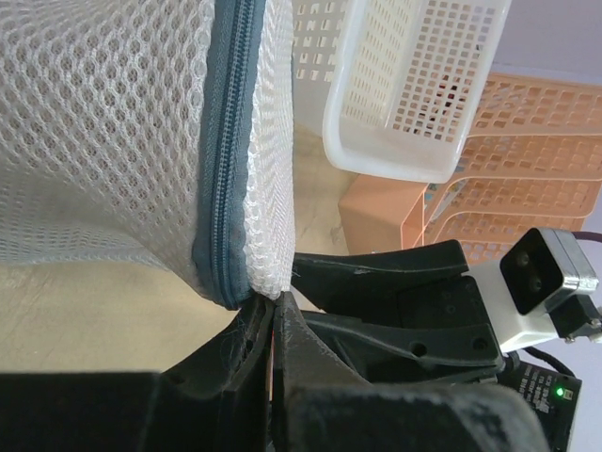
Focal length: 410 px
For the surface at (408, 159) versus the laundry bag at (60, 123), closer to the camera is the laundry bag at (60, 123).
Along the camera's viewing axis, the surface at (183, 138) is 102 mm out.
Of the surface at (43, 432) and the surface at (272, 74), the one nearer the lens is the surface at (43, 432).
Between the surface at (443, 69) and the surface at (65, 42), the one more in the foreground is the surface at (65, 42).
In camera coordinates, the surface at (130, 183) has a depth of 110 mm.
